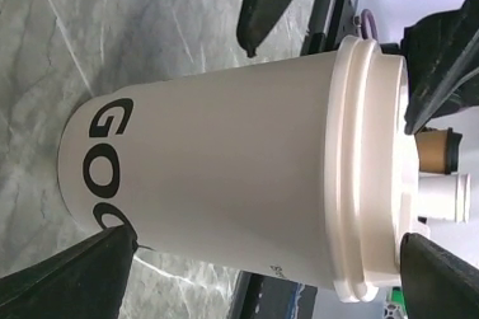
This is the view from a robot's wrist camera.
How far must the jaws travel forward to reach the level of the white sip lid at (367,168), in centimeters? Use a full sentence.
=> In the pointing direction, the distance still to close between the jaws and the white sip lid at (367,168) is 0.8 centimeters.
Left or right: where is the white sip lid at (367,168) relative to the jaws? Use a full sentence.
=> Compared with the jaws, the white sip lid at (367,168) is off to the right.
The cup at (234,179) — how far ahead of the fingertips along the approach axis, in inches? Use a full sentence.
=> The approach-axis offset between the TCP and the cup at (234,179) is 0.5 inches.
